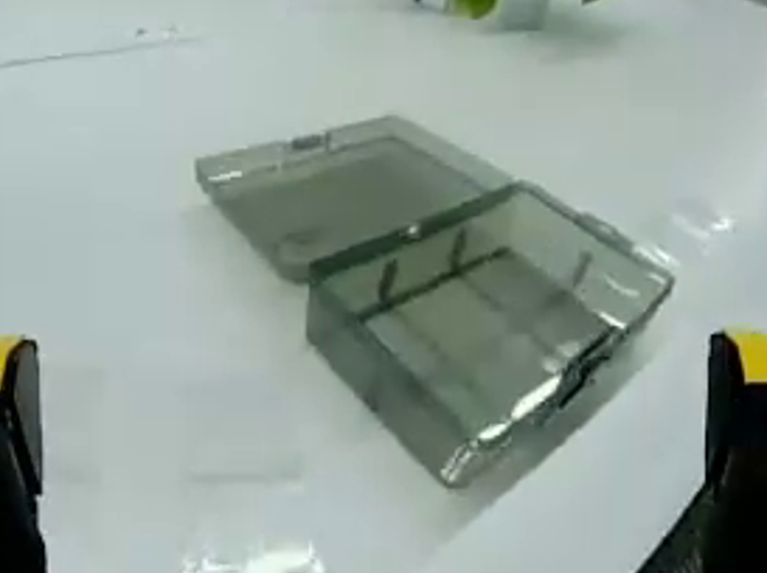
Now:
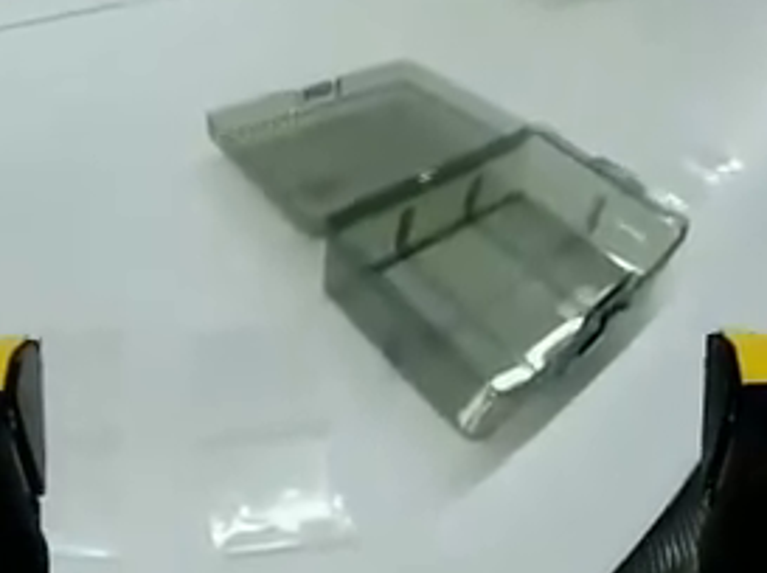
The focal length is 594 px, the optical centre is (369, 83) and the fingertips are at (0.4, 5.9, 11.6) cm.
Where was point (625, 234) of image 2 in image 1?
[610, 289]
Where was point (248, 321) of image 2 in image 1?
[230, 366]
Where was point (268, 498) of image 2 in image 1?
[245, 539]
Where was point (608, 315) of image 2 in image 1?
[590, 368]
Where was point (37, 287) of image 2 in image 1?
[22, 320]
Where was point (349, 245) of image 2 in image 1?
[333, 294]
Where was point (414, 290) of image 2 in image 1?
[397, 340]
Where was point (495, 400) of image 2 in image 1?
[476, 450]
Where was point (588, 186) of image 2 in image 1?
[574, 242]
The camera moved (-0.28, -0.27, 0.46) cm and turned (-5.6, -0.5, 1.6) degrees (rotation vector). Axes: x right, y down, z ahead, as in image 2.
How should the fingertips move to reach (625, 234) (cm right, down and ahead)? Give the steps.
In image 1: (610, 289)
Lens distortion: too large to triangulate
Depth by eye ~ 30.9 cm
Right of the camera ~ 14.6 cm
Down from the camera ~ 8.6 cm
From the fingertips = (right, down, depth) - fingertips = (14.6, 8.6, 30.9) - (0.4, 5.9, 11.6) = (14.2, 2.7, 19.3) cm
If I closed now, would that point be between the fingertips? no
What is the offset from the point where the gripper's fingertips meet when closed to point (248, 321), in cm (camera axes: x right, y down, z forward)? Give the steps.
In image 1: (230, 366)
Lens distortion: too large to triangulate
Depth by eye ~ 25.5 cm
Right of the camera ~ -5.6 cm
Down from the camera ~ 11.0 cm
From the fingertips = (right, down, depth) - fingertips = (-5.6, 11.0, 25.5) - (0.4, 5.9, 11.6) = (-6.0, 5.1, 13.9) cm
If I closed now, would that point be between the fingertips? no
